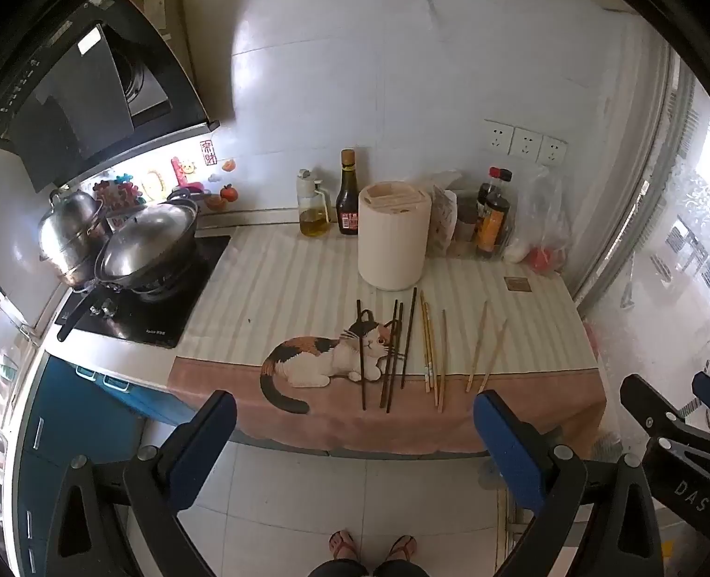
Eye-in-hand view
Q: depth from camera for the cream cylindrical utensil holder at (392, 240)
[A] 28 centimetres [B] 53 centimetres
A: [B] 53 centimetres
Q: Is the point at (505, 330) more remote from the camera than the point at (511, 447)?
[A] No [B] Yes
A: [B] Yes
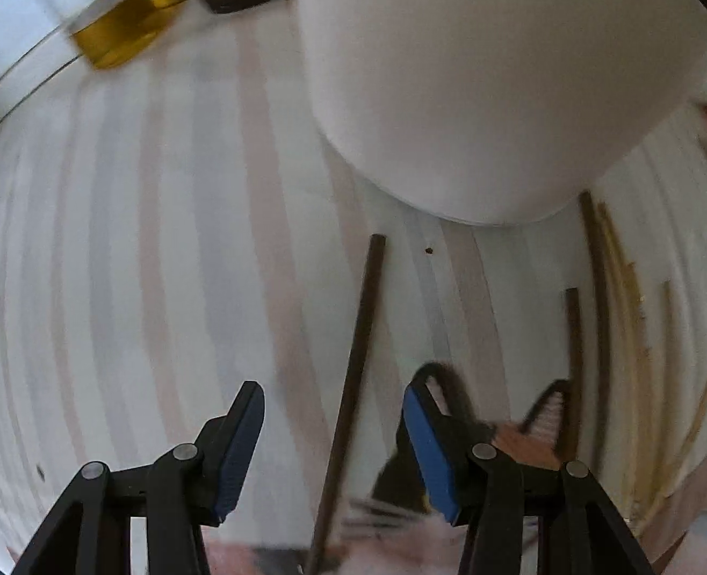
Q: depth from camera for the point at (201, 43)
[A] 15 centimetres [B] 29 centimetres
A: [A] 15 centimetres
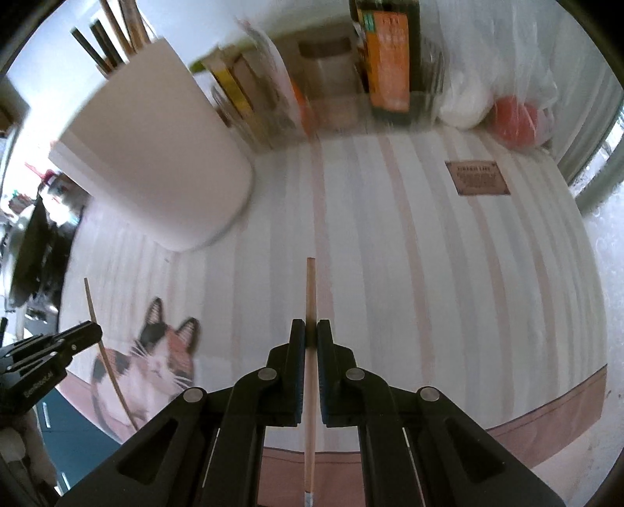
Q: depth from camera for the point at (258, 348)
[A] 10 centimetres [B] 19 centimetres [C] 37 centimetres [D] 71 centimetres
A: [B] 19 centimetres
